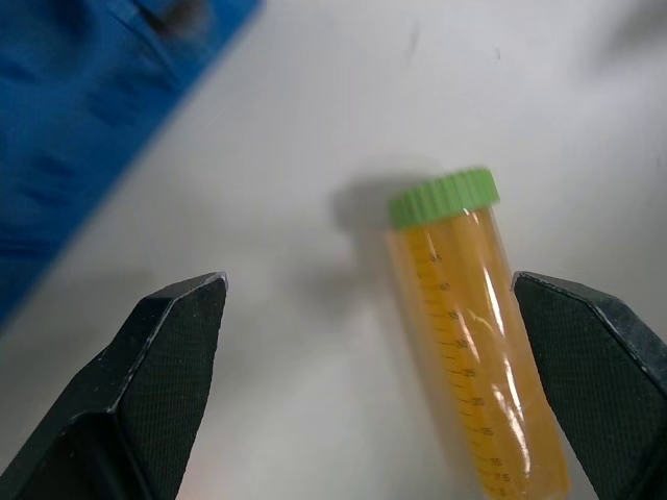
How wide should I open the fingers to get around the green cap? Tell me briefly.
1.2 cm, roughly.
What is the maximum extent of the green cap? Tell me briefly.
3.3 cm, roughly.
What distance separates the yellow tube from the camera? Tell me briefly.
12.4 cm, roughly.
